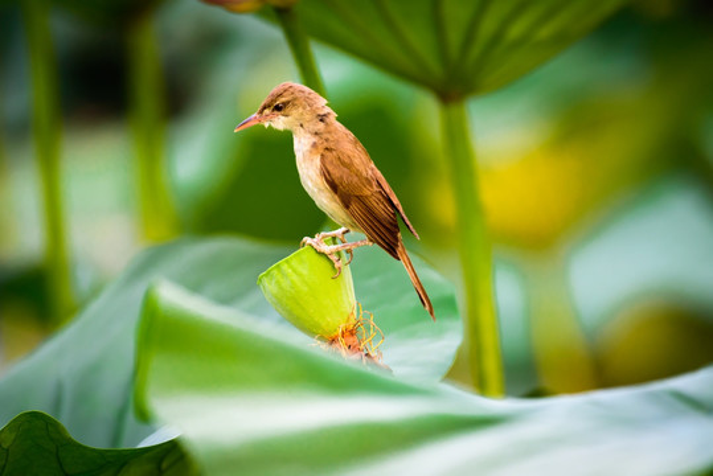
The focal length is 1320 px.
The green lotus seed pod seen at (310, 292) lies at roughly seventy-two centimetres from the camera.
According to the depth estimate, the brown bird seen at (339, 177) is seventy-four centimetres from the camera.
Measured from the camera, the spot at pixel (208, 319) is sixty-four centimetres away.
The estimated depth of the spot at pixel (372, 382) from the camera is sixty-five centimetres.
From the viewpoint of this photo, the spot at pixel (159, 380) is sixty-two centimetres away.
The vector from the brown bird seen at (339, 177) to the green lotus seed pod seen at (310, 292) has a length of seven centimetres.
